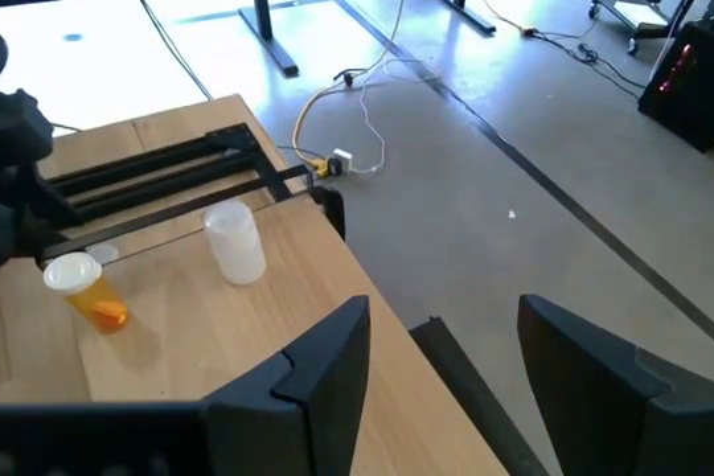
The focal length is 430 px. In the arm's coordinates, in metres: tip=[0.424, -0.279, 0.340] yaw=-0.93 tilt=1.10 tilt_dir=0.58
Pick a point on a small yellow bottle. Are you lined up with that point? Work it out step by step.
Small yellow bottle: pixel (74, 278)
Spot straight below the gripper: below the picture
Gap right in the picture: about -0.198 m
Gap up in the picture: about 0.093 m
Picture right, in the arm's axes = (cos(yaw), sin(yaw)) = (cos(-0.93), sin(-0.93)) = (0.598, -0.802)
Picture up, in the arm's axes = (-sin(yaw), cos(yaw)) = (0.802, 0.598)
Move = gap right * picture right + gap up * picture up = -0.198 * (0.598, -0.802) + 0.093 * (0.802, 0.598) = (-0.044, 0.214) m
New position = tip + move = (0.424, -0.279) + (-0.044, 0.214) = (0.380, -0.065) m
Distance to move = sqrt((-0.044)^2 + 0.214^2) = 0.218 m
Lined up (within 0.02 m)? 0.218 >= 0.02, so no
